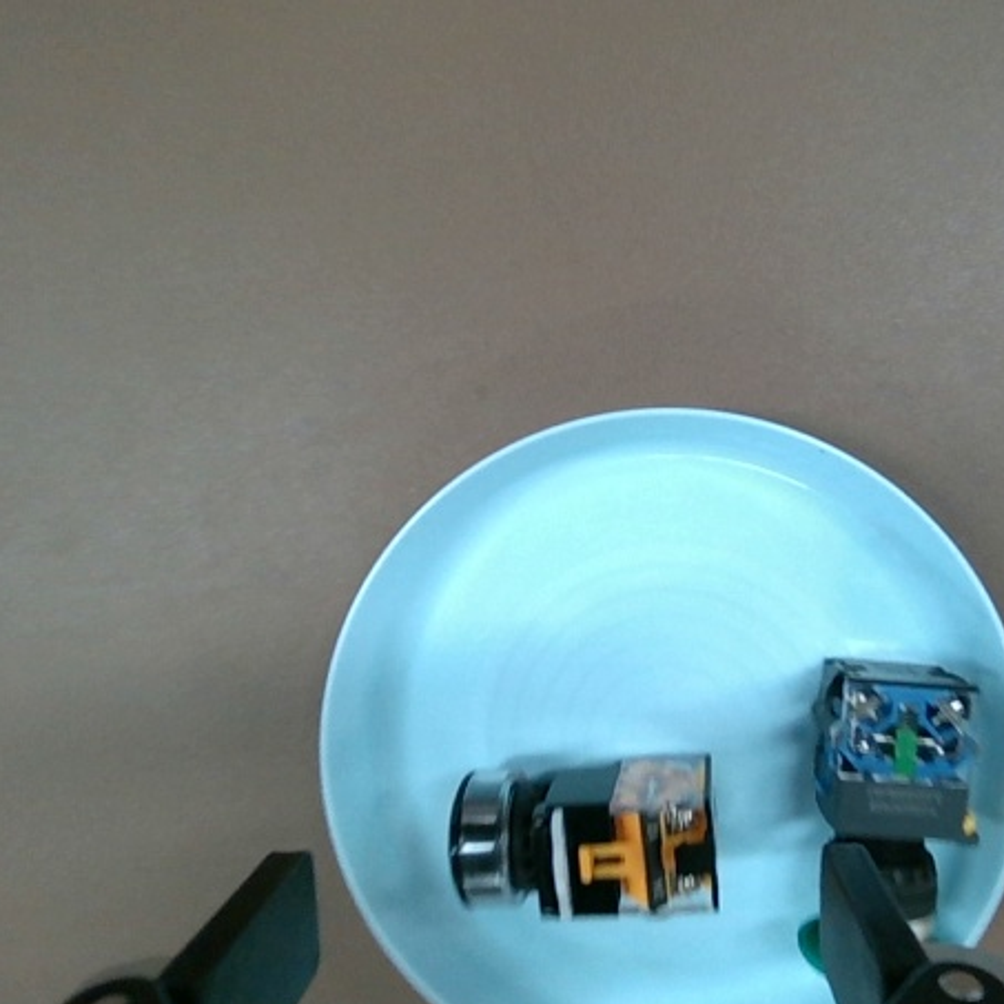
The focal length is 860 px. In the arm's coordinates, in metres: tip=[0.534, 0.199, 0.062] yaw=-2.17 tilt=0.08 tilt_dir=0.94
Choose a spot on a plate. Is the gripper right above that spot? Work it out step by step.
Plate: pixel (643, 575)
Where the gripper would land: (612, 739)
Gap right in the image ≈ 0.010 m
Gap up in the image ≈ 0.046 m
Image right, in the arm's axes = (cos(yaw), sin(yaw)) = (cos(-2.17), sin(-2.17)) = (-0.564, -0.826)
Image up, in the arm's axes = (-sin(yaw), cos(yaw)) = (0.826, -0.564)
Move = gap right × image right + gap up × image up = 0.010 × (-0.564, -0.826) + 0.046 × (0.826, -0.564) = (0.032, -0.034) m
New position = tip + move = (0.534, 0.199) + (0.032, -0.034) = (0.566, 0.165) m
Length of the move = √(0.032² + (-0.034)²) = 0.047 m
Lined up (within 0.02 m)? 0.047 ≥ 0.02, so no
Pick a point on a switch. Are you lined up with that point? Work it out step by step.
Switch: pixel (588, 834)
Where the gripper would land: (612, 739)
Gap right in the image ≈ -0.002 m
Gap up in the image ≈ -0.013 m
Image right, in the arm's axes = (cos(yaw), sin(yaw)) = (cos(-2.17), sin(-2.17)) = (-0.564, -0.826)
Image up, in the arm's axes = (-sin(yaw), cos(yaw)) = (0.826, -0.564)
Move = gap right × image right + gap up × image up = -0.002 × (-0.564, -0.826) + (-0.013) × (0.826, -0.564) = (-0.010, 0.009) m
New position = tip + move = (0.534, 0.199) + (-0.010, 0.009) = (0.524, 0.208) m
Length of the move = √((-0.010)² + 0.009²) = 0.013 m
Lined up (within 0.02 m)? 0.013 < 0.02, so yes
